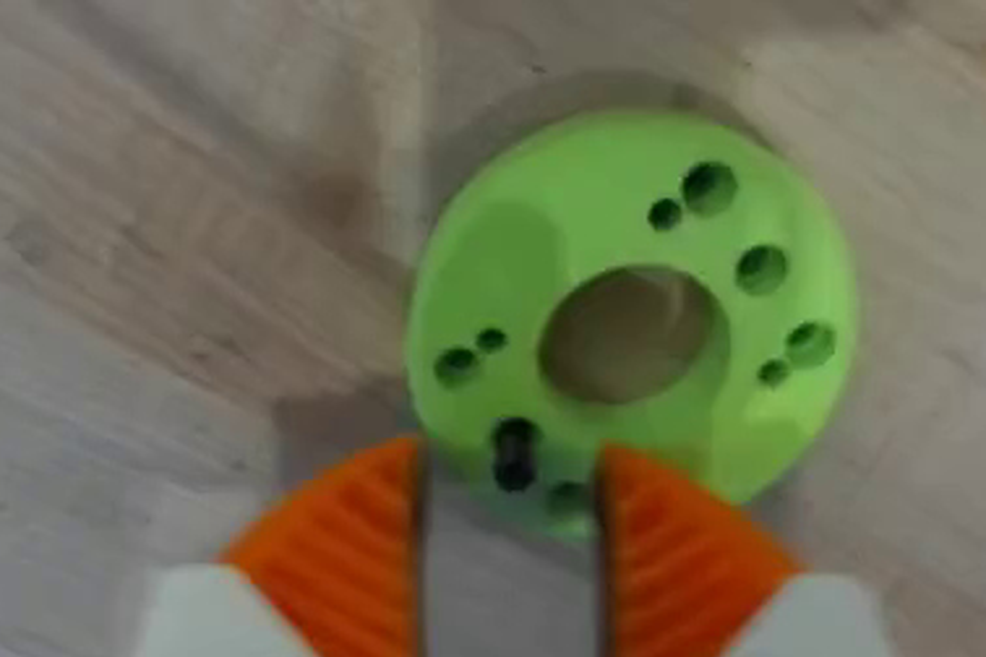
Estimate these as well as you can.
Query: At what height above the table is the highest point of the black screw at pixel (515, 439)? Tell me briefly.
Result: It reaches 1.4 in.
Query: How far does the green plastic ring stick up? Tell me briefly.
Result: I'd say 1.3 in.
